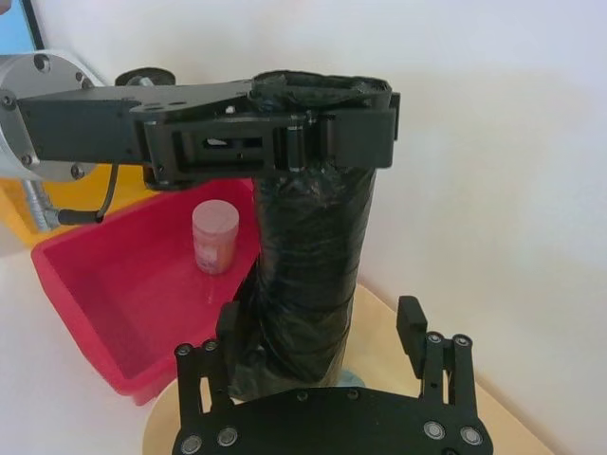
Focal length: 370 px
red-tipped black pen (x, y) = red-tipped black pen not visible
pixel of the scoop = not in view
